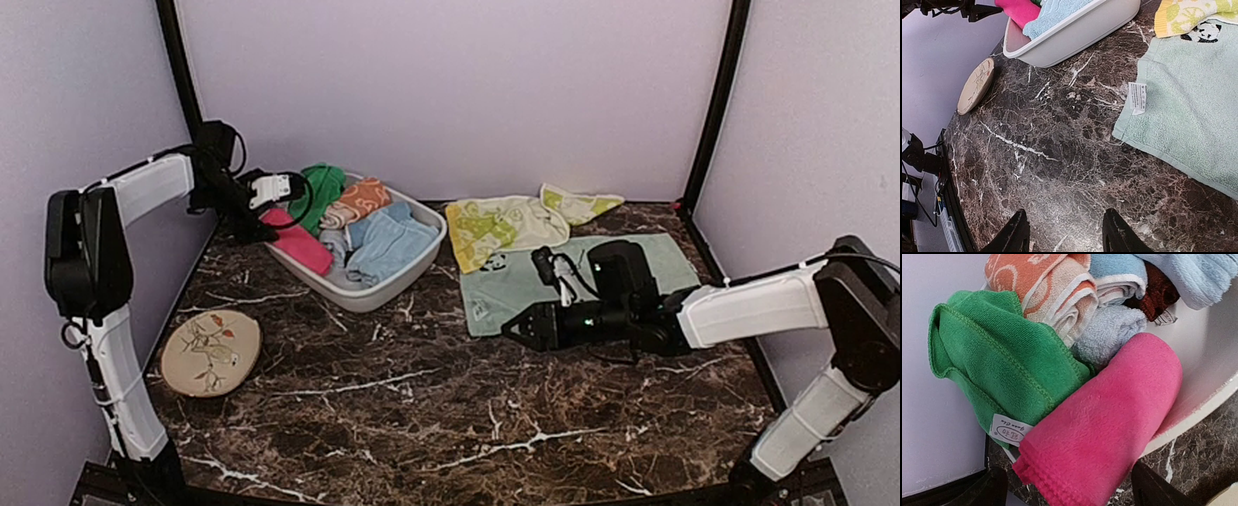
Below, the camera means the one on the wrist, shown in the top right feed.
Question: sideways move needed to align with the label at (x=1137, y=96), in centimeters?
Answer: Right 7.0 centimeters.

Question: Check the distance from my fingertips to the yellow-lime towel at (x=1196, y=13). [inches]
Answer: Approximately 10.4 inches.

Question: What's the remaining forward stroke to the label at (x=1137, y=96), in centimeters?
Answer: Approximately 9.9 centimeters.

